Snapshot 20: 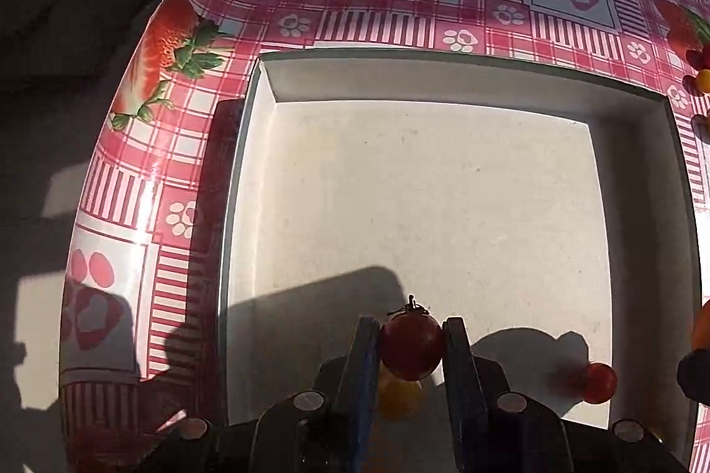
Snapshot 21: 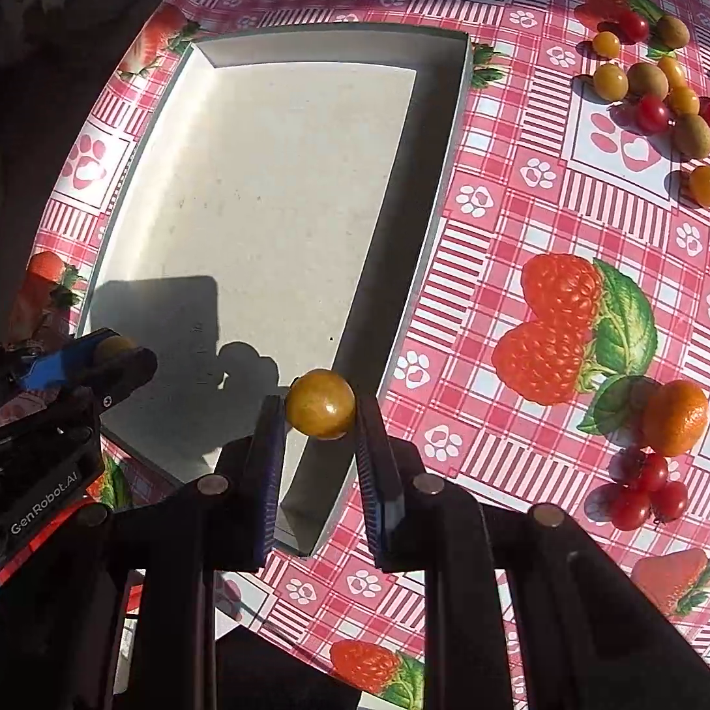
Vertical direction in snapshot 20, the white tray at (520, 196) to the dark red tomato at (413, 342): down.
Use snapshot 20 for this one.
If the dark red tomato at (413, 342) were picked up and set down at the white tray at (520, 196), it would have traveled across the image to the right.
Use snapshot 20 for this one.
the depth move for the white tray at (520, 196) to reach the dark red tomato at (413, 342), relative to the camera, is closer
